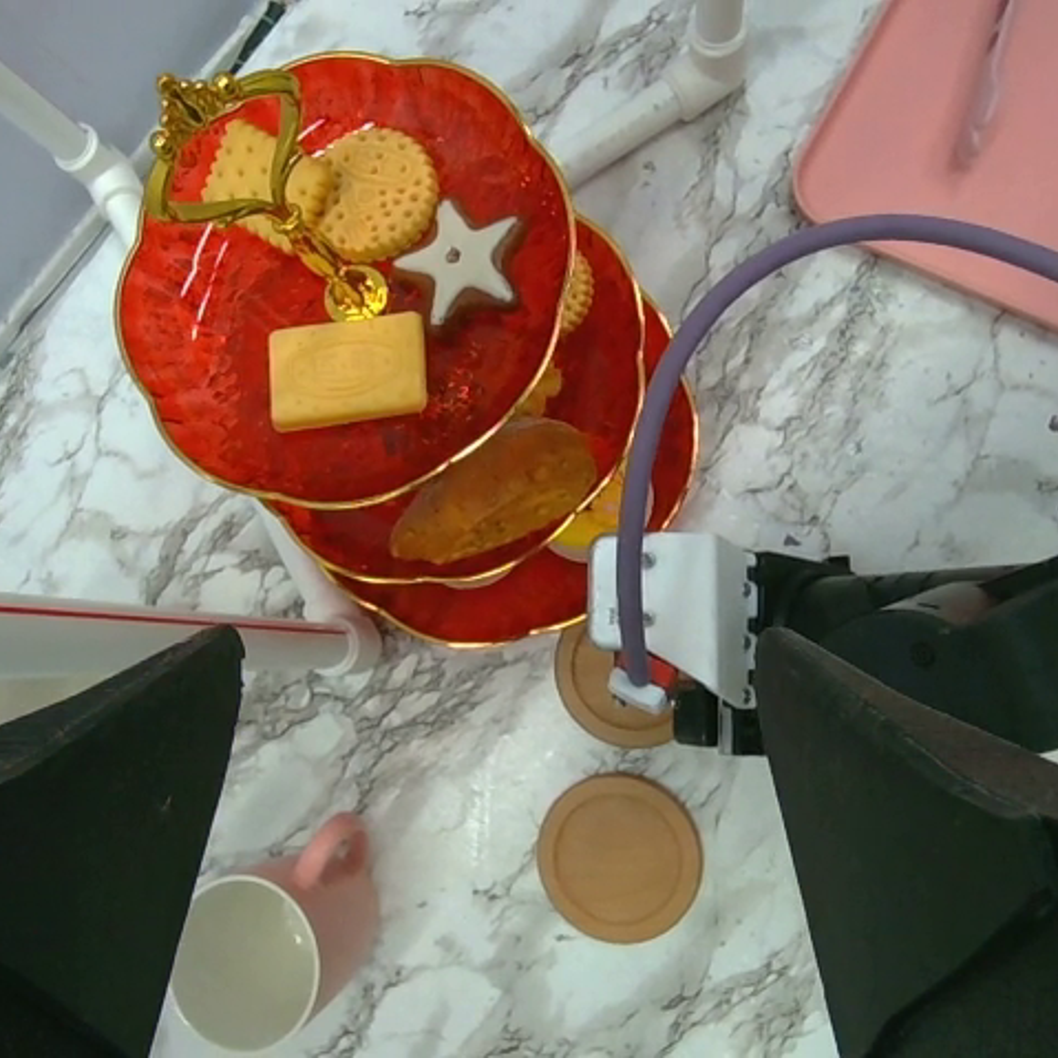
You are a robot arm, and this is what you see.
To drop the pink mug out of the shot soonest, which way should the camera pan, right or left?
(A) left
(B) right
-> (B)
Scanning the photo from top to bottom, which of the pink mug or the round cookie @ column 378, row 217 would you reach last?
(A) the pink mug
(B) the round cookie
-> (A)
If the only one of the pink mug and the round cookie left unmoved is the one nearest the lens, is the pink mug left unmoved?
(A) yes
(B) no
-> (B)
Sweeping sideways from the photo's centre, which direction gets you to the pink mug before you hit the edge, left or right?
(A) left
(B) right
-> (A)
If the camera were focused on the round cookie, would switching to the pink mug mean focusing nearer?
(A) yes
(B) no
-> (B)
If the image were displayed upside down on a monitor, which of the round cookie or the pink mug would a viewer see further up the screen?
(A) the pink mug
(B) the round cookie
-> (A)
